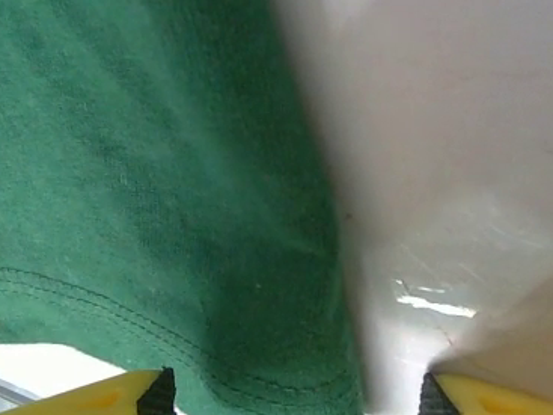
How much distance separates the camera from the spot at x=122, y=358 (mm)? 129
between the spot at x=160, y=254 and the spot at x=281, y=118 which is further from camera spot at x=160, y=254
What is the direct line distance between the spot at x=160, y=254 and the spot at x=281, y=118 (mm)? 35
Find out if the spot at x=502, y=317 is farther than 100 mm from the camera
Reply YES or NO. NO
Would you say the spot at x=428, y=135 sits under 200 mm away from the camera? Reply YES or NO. YES
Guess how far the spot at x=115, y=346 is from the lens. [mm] 128
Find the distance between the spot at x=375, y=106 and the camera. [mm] 73
